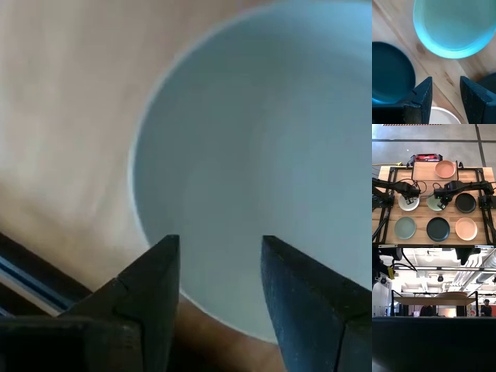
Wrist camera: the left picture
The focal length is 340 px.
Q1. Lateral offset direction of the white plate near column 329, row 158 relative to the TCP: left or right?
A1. right

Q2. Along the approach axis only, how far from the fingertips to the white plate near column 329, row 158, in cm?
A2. 9.4

